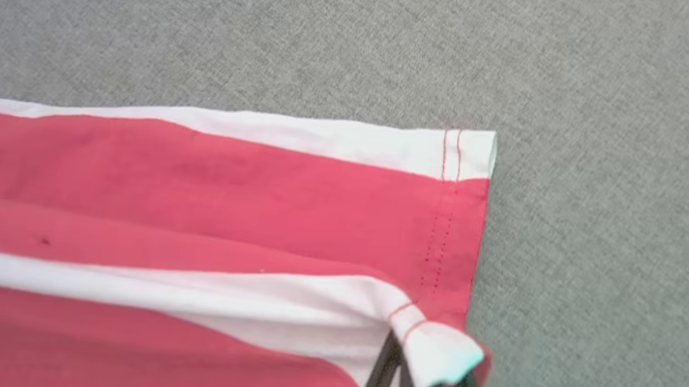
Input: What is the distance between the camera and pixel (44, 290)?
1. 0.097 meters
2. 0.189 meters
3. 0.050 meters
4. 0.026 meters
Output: 2. 0.189 meters
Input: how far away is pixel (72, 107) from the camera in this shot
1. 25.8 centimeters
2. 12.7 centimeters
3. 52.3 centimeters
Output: 1. 25.8 centimeters
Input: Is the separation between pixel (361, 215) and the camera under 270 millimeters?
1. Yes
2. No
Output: 1. Yes
